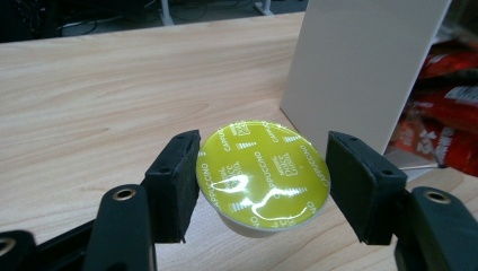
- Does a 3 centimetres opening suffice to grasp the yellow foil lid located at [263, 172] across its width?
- no
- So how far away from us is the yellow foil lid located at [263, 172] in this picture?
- It's 3.5 inches away.
